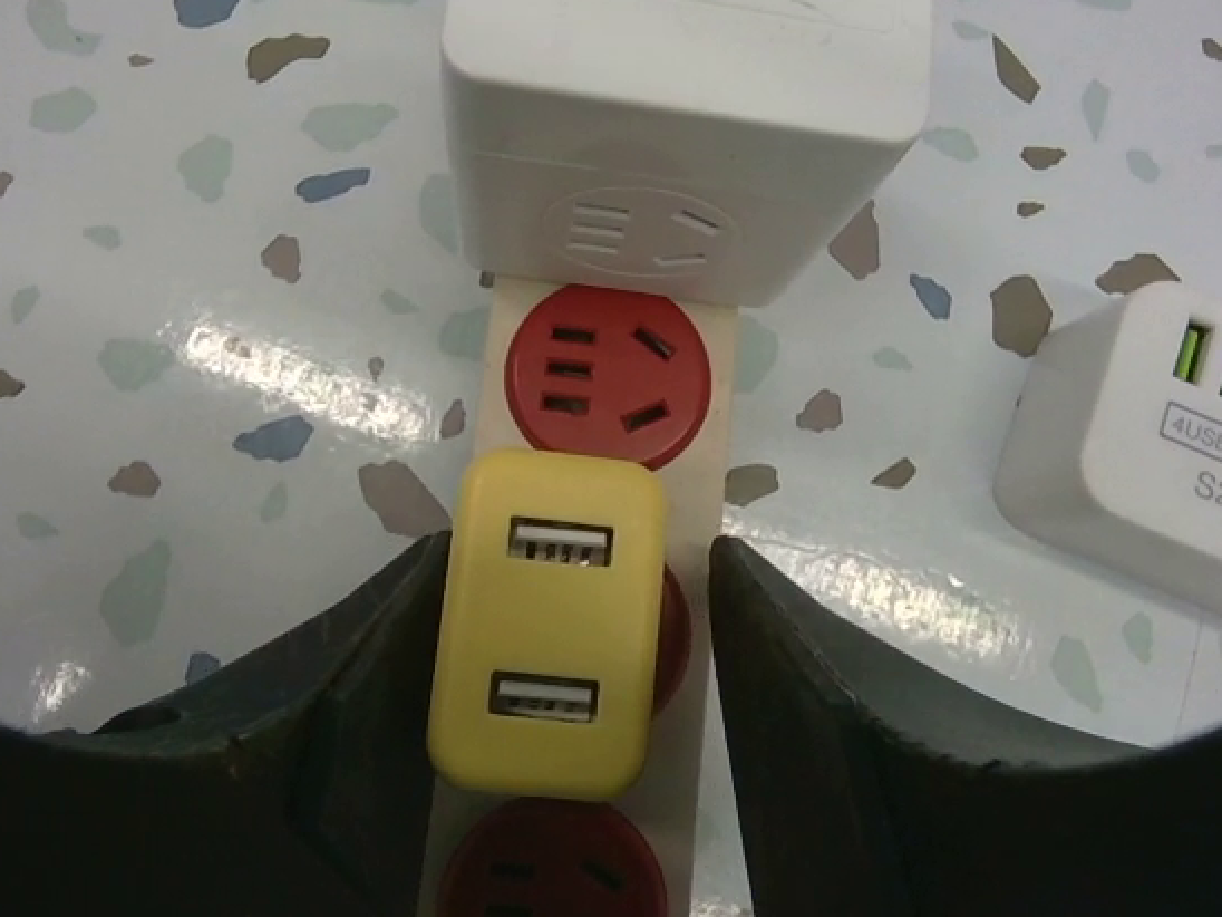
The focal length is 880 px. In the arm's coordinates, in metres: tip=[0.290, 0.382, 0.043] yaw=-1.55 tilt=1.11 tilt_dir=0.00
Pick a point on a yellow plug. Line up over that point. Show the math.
Yellow plug: pixel (545, 663)
Going straight down, the gripper lands at: (582, 558)
Gap right in the picture ≈ -0.006 m
Gap up in the picture ≈ -0.018 m
Picture right, in the arm's axes = (cos(yaw), sin(yaw)) = (cos(-1.55), sin(-1.55)) = (0.021, -1.000)
Picture up, in the arm's axes = (-sin(yaw), cos(yaw)) = (1.000, 0.021)
Move = gap right × picture right + gap up × picture up = -0.006 × (0.021, -1.000) + (-0.018) × (1.000, 0.021) = (-0.018, 0.006) m
Goal = tip + move = (0.290, 0.382) + (-0.018, 0.006) = (0.272, 0.388) m
Length of the move = √((-0.018)² + 0.006²) = 0.019 m
Lined up before moving (within 0.02 m)? 0.019 < 0.02, so yes
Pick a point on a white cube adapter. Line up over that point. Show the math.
White cube adapter: pixel (685, 83)
Going straight down, the gripper lands at: (582, 558)
Gap right in the picture ≈ 0.010 m
Gap up in the picture ≈ 0.048 m
Picture right, in the arm's axes = (cos(yaw), sin(yaw)) = (cos(-1.55), sin(-1.55)) = (0.021, -1.000)
Picture up, in the arm's axes = (-sin(yaw), cos(yaw)) = (1.000, 0.021)
Move = gap right × picture right + gap up × picture up = 0.010 × (0.021, -1.000) + 0.048 × (1.000, 0.021) = (0.048, -0.009) m
Goal = tip + move = (0.290, 0.382) + (0.048, -0.009) = (0.338, 0.373) m
Length of the move = √(0.048² + (-0.009)²) = 0.049 m
Lined up before moving (within 0.02 m)? 0.049 ≥ 0.02, so no
